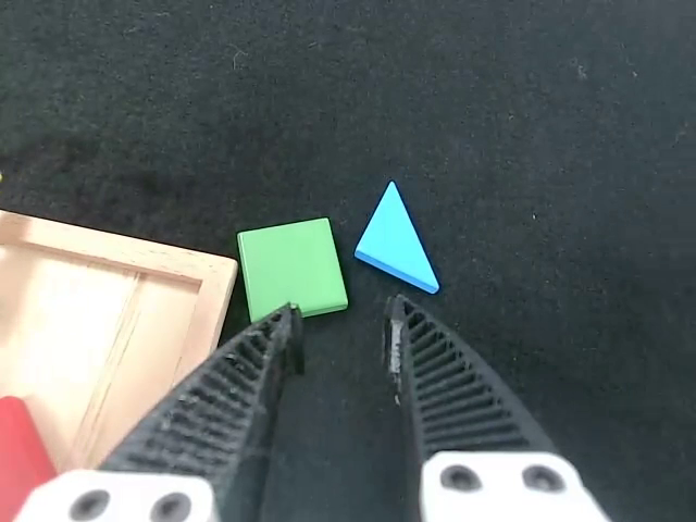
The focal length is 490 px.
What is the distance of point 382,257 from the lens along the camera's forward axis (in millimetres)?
186

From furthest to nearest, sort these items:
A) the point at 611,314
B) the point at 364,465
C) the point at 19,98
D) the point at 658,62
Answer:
the point at 658,62, the point at 19,98, the point at 611,314, the point at 364,465

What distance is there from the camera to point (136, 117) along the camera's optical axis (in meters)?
0.213

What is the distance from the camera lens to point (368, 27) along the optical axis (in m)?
0.242

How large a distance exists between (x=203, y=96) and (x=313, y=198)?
0.231 ft

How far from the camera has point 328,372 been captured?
0.176m

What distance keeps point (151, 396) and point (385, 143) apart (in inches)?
5.38

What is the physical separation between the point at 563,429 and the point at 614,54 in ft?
0.601

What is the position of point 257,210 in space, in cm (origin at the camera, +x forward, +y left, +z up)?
(20.0, 3.4, 1.7)

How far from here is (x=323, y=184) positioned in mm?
206

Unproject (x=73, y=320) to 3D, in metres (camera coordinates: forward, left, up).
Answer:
(0.178, 0.096, -0.024)

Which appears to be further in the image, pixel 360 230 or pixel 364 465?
pixel 360 230

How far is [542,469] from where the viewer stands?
80mm

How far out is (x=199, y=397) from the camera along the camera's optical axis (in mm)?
98

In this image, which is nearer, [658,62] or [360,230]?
[360,230]

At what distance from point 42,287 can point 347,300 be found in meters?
0.112

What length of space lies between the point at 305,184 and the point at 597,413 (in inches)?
5.50

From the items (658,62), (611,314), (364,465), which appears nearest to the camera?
(364,465)

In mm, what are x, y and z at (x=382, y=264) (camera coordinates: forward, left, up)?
(187, -15, -4)

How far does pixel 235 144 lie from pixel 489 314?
0.412ft

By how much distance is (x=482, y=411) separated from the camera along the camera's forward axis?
0.094m

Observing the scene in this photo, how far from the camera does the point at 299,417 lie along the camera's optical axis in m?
0.170

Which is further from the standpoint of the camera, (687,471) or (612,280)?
(612,280)
